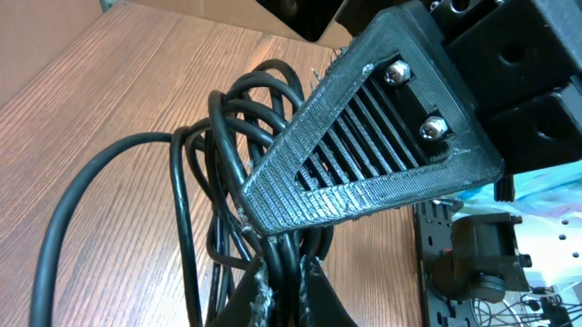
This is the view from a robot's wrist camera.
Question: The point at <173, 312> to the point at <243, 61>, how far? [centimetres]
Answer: Approximately 52.6cm.

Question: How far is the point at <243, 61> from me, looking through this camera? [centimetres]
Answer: It's roughly 68.0cm from the lens.

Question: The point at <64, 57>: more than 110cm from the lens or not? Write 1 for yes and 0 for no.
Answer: 0

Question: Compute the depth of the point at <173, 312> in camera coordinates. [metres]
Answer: That's 0.376m.

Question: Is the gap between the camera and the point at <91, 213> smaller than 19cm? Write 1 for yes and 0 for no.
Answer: 0

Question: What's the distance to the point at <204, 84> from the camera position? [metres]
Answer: Its depth is about 0.618m.

